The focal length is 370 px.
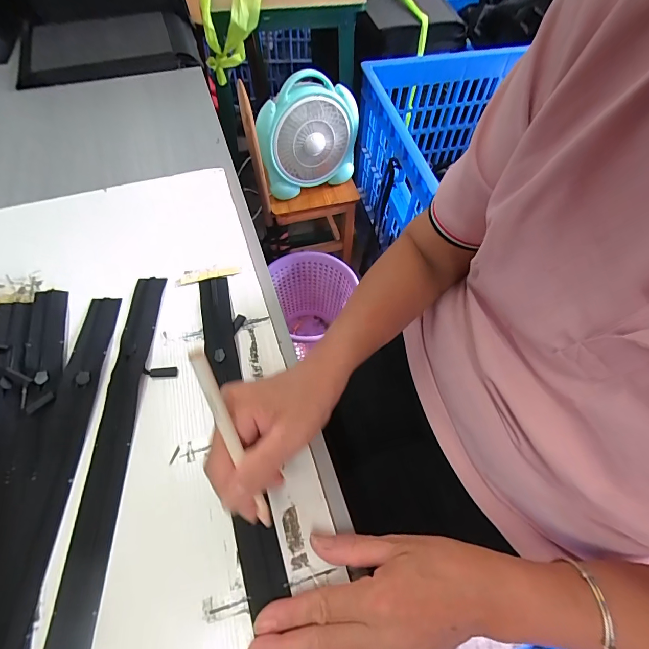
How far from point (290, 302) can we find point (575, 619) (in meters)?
0.97

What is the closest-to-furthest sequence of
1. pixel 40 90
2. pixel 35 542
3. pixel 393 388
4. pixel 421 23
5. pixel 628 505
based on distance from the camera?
pixel 628 505 → pixel 35 542 → pixel 393 388 → pixel 40 90 → pixel 421 23

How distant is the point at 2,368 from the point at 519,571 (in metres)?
0.45

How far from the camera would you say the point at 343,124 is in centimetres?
87.3

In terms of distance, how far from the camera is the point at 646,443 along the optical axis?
222mm

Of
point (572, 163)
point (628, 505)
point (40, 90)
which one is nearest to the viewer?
point (572, 163)

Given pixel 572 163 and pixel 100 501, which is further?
pixel 100 501

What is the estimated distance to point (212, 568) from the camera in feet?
0.91

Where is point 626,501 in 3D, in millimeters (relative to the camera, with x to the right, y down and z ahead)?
(191, 112, 236)

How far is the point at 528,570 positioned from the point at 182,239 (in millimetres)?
559

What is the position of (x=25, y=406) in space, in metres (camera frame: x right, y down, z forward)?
(-0.261, 0.071, 0.326)

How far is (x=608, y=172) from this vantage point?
0.656 feet

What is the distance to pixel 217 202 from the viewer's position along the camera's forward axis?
0.54 meters

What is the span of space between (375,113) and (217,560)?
0.99 m

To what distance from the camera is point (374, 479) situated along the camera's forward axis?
448 mm

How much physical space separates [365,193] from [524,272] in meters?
0.95

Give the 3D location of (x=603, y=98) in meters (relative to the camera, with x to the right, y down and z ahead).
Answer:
(0.146, -0.118, 0.195)

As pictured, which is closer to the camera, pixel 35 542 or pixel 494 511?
pixel 35 542

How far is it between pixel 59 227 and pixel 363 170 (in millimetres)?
841

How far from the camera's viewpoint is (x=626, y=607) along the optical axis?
0.28 m

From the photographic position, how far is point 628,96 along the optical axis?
0.597ft

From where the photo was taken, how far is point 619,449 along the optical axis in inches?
9.33

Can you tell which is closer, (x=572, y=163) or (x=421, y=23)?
(x=572, y=163)
